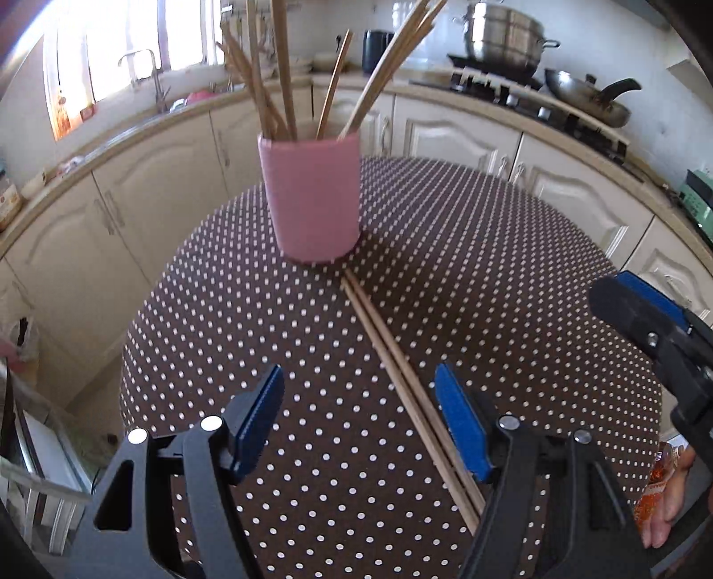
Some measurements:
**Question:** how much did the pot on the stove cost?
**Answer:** i can't tell its price from a photo.

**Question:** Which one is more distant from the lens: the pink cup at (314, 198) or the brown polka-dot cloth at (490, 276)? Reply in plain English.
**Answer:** The brown polka-dot cloth, I'd say.

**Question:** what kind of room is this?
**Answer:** it looks like a kitchen.

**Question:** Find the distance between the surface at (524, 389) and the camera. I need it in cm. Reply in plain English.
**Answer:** I'd say 16.4 cm.

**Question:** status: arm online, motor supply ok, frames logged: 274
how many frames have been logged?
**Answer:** 274 frames

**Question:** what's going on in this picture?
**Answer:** a gripper with blue pads is over a table with a polka-dot cloth, where a pink cup holds some wooden sticks and a pair of sticks lies in front of it.

